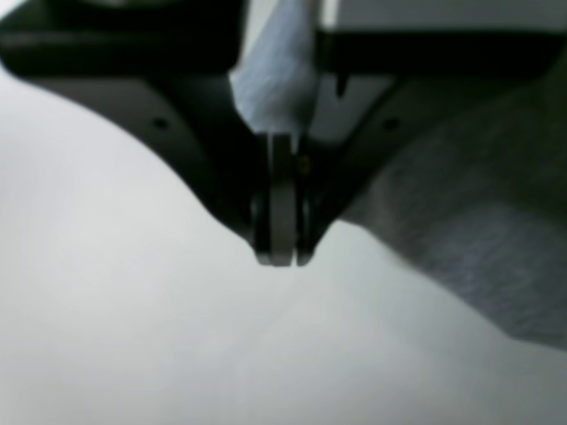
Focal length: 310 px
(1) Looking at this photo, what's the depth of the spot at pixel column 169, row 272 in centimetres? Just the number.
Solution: 17.7
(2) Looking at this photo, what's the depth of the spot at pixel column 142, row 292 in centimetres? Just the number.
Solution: 17.8
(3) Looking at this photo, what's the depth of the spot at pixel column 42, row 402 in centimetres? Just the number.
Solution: 19.1
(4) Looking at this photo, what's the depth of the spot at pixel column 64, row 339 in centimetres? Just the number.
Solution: 18.2
